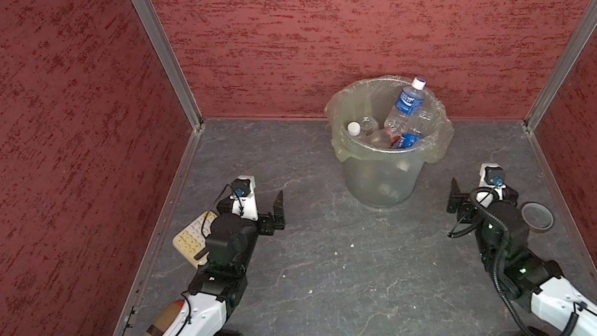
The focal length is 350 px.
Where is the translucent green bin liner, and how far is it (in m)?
(384, 116), 0.970 m
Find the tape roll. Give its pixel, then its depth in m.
(536, 216), 1.003 m
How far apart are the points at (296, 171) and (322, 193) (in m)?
0.12
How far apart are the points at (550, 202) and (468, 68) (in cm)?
47.2
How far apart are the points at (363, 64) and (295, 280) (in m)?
0.65
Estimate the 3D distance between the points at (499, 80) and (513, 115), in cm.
18.6
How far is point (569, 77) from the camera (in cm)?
107.2
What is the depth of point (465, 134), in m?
1.21
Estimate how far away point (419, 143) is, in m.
0.80
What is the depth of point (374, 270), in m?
0.90
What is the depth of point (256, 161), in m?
1.13
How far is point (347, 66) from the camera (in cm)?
109.0
